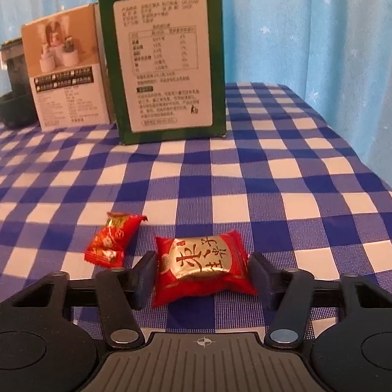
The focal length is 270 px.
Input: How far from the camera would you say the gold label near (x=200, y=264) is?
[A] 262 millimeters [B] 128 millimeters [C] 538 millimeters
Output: B
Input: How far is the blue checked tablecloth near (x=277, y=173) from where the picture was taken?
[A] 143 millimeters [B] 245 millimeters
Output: B
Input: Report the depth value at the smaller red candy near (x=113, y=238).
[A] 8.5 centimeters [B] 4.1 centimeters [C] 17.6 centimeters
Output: C
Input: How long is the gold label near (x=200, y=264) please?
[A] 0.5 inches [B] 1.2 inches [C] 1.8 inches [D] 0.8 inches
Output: B
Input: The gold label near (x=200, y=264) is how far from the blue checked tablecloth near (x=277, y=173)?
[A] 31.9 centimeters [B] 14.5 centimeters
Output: B
